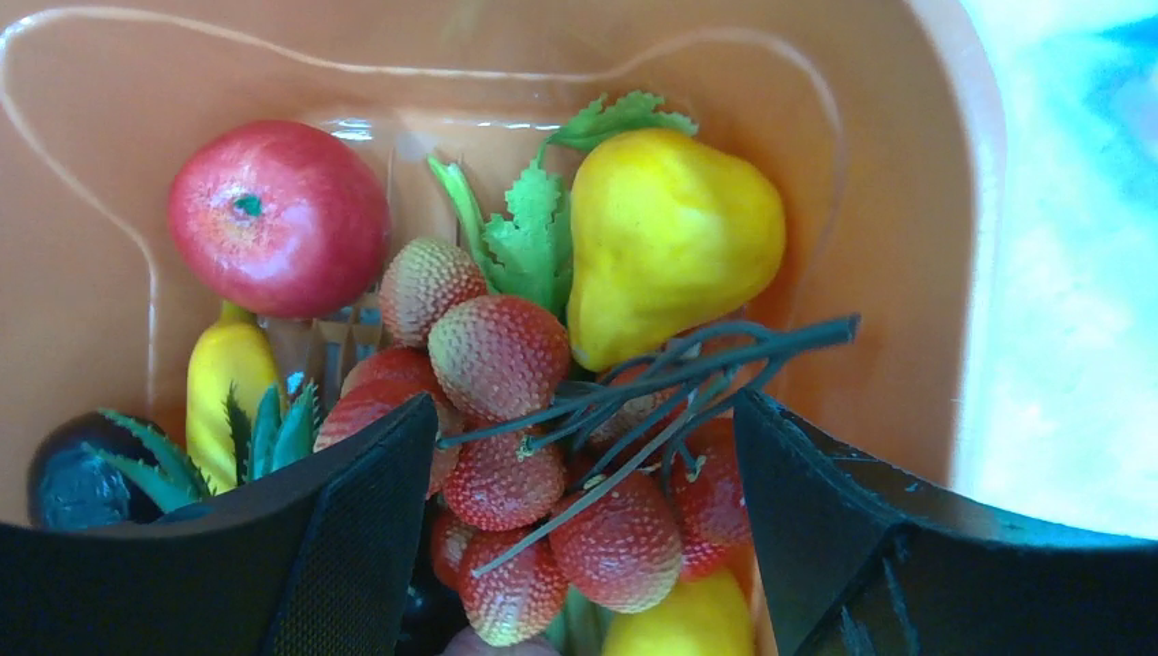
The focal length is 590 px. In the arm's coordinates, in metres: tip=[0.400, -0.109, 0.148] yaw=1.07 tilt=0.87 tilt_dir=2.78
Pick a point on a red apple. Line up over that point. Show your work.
Red apple: at (279, 212)
Going straight down, the gripper lands at: (599, 395)
Gap right in the image: about -0.113 m
Gap up in the image: about 0.058 m
Image right, in the arm's axes = (cos(yaw), sin(yaw)) = (cos(1.07), sin(1.07)) = (0.480, 0.877)
Image up, in the arm's axes = (-sin(yaw), cos(yaw)) = (-0.877, 0.480)
Move = gap right * image right + gap up * image up = -0.113 * (0.480, 0.877) + 0.058 * (-0.877, 0.480) = (-0.105, -0.071) m
Goal = tip + move = (0.400, -0.109) + (-0.105, -0.071) = (0.295, -0.180) m
Distance to move = sqrt((-0.105)^2 + (-0.071)^2) = 0.127 m
Lined up already (within 0.02 m)? 0.127 >= 0.02, so no
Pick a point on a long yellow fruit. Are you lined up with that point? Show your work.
Long yellow fruit: at (231, 361)
Going straight down, the gripper lands at: (599, 395)
Gap right in the image: about -0.140 m
Gap up in the image: about 0.006 m
Image right, in the arm's axes = (cos(yaw), sin(yaw)) = (cos(1.07), sin(1.07)) = (0.480, 0.877)
Image up, in the arm's axes = (-sin(yaw), cos(yaw)) = (-0.877, 0.480)
Move = gap right * image right + gap up * image up = -0.140 * (0.480, 0.877) + 0.006 * (-0.877, 0.480) = (-0.072, -0.120) m
Goal = tip + move = (0.400, -0.109) + (-0.072, -0.120) = (0.328, -0.229) m
Distance to move = sqrt((-0.072)^2 + (-0.120)^2) = 0.140 m
Lined up (within 0.02 m)? 0.140 >= 0.02, so no
